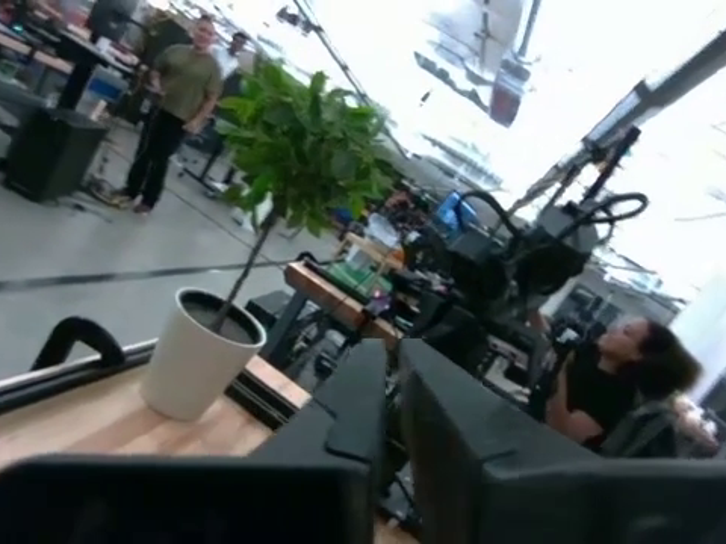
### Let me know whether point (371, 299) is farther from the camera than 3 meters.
no

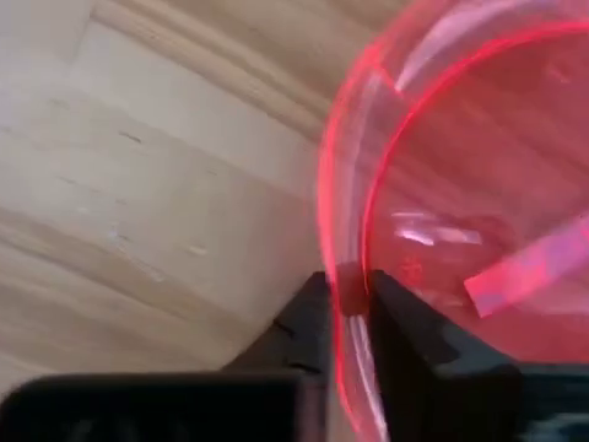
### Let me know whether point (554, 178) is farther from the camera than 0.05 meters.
yes

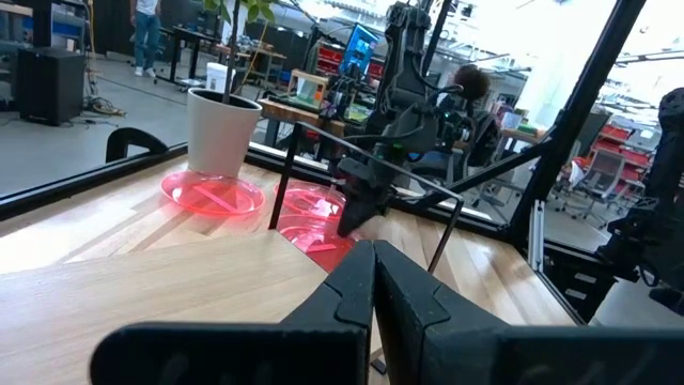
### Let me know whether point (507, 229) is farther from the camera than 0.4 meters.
yes

